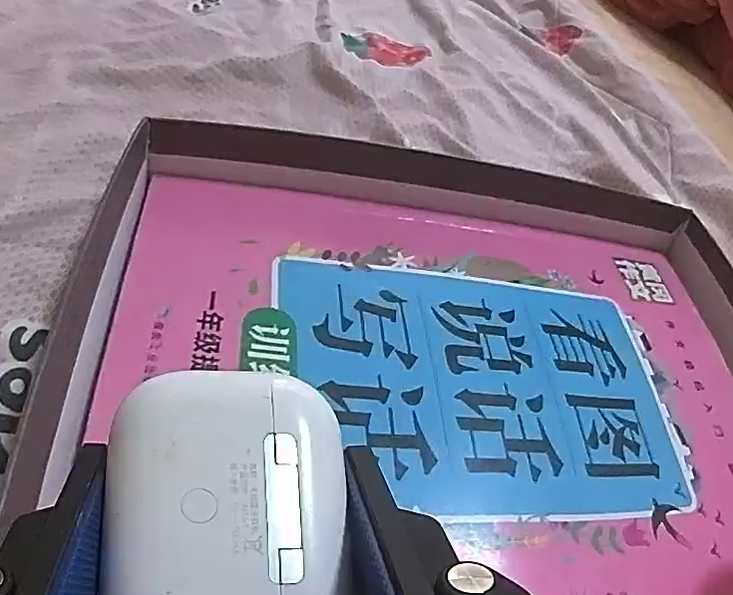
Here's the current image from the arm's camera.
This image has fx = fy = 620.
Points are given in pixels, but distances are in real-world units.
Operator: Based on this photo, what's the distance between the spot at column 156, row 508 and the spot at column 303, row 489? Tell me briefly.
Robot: Roughly 2.5 cm.
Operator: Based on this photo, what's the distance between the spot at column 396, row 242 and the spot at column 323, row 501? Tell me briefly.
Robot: Roughly 18.6 cm.
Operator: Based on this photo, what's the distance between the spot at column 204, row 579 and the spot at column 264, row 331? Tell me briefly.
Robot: Roughly 13.6 cm.
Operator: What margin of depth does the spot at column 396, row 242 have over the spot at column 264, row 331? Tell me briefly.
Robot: 5.6 cm.
